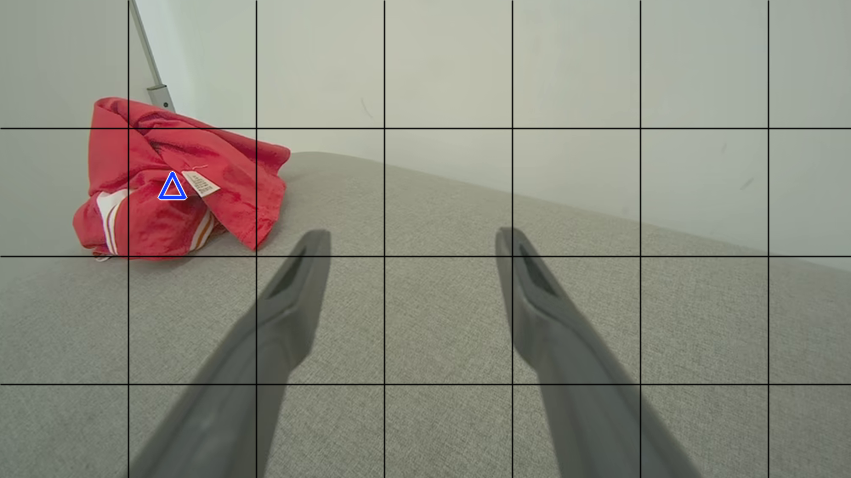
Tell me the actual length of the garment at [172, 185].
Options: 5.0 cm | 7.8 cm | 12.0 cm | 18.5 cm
18.5 cm
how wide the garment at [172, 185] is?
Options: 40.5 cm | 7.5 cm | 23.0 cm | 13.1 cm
13.1 cm
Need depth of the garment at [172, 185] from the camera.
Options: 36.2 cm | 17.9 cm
36.2 cm
